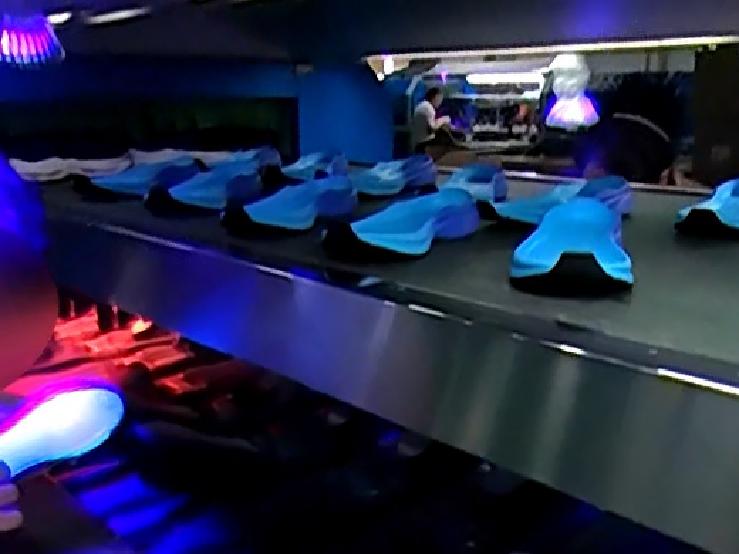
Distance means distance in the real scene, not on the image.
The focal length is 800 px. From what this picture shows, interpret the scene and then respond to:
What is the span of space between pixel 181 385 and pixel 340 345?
3.880 feet

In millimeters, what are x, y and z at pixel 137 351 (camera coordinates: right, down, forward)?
(-566, 182, 1944)

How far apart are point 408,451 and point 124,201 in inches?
24.52

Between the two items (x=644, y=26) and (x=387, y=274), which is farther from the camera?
(x=644, y=26)

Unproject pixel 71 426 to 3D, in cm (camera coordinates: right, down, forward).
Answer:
(-35.1, 17.7, 94.1)

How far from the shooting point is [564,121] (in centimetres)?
156.3

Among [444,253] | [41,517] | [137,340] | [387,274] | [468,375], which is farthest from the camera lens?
[137,340]

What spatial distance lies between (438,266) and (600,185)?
379 millimetres

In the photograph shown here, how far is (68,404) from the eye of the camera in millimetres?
945

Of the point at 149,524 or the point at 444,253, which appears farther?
the point at 149,524

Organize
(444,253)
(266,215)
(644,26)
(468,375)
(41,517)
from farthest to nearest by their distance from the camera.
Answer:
(644,26) → (41,517) → (266,215) → (444,253) → (468,375)

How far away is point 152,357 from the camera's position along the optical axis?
1.949 m

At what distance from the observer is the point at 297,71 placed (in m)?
1.863

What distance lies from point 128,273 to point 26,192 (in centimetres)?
32.6

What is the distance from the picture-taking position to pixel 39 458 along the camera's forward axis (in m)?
0.931

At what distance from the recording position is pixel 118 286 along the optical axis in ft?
3.917

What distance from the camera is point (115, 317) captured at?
209.3 cm

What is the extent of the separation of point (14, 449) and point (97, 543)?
210mm

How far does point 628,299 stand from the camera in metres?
0.639

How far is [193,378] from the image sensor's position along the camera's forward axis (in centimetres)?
183.5

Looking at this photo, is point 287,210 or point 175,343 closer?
point 287,210

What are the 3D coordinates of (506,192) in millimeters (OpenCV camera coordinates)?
(210, -130, 1228)

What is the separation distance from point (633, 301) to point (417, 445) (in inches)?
31.45
